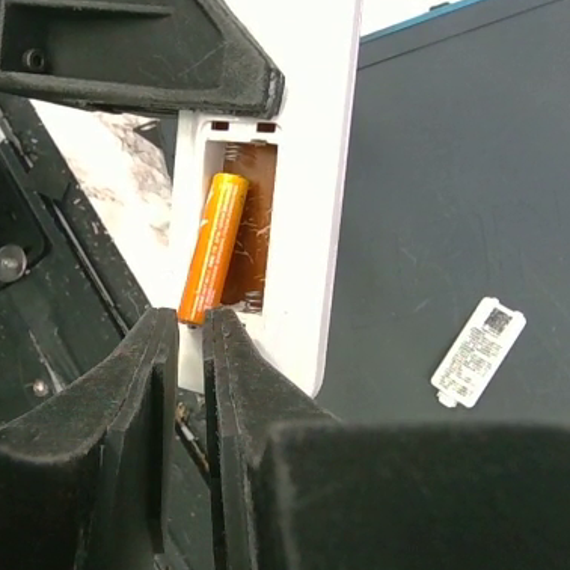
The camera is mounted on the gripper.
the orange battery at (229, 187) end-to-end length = 42 mm
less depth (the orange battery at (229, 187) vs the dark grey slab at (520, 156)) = the orange battery
